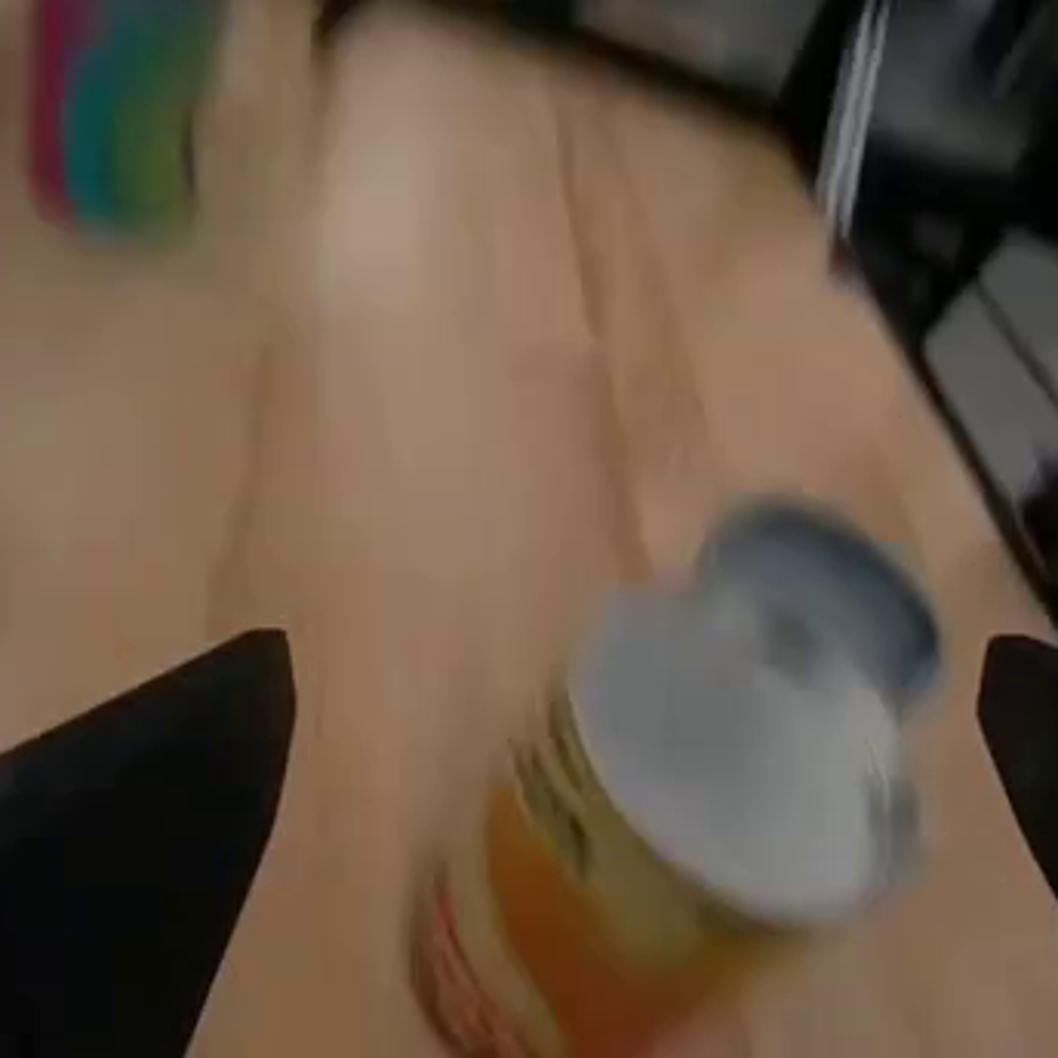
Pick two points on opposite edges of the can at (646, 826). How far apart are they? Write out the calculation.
True size ~ 14.8 cm
Opposite edges: (422, 998), (928, 612)
Apparent size = sqrt((928 - 422)**2 + (998 - 612)**2) = 636 px
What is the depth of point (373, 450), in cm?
32.9
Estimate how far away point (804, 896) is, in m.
0.15
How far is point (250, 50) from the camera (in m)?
0.51
